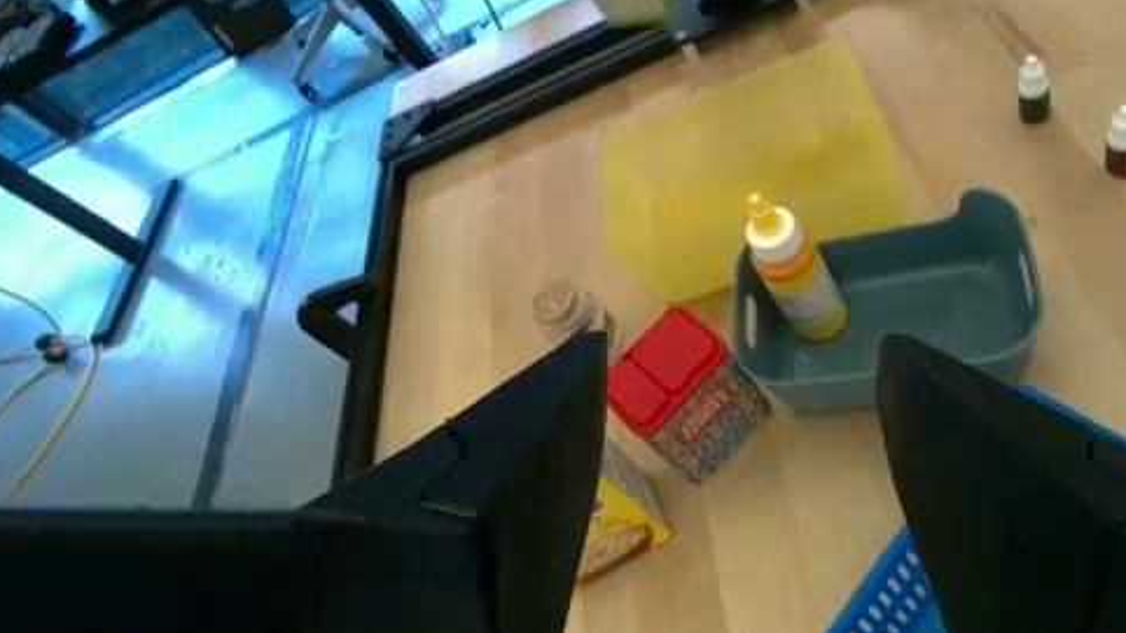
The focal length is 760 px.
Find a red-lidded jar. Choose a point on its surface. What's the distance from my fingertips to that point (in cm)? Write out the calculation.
Where the fingertips would meet: pixel (740, 366), depth ≈ 11.0 cm
Red-lidded jar: pixel (687, 400), depth ≈ 38.6 cm
Forward = object depth − fingertip depth = 38.6 − 11.0 = 27.6 cm
Right of the fingertips ≈ -0.1 cm
Down from the fingertips ≈ 6.6 cm
Distance = √(forward² + right² + down²) = √(27.6² + (-0.1)² + 6.6²) = 28.4 cm
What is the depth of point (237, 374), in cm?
211.8
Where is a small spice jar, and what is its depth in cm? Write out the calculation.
Location: (566, 309)
Opposite edges: (534, 308), (613, 318)
Span in the image = √((613 − 534)² + (318 − 308)²) = 80 px
Physical span ≈ 5.3 cm
Distance = focal length × physical span / span in the image = 760 × 5.3 / 80 = 50.4 cm
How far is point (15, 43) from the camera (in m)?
1.917
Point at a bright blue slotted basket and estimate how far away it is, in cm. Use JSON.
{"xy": [884, 610], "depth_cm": 32.5}
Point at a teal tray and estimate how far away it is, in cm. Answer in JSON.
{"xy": [940, 286], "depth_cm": 44.3}
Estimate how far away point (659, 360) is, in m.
0.396
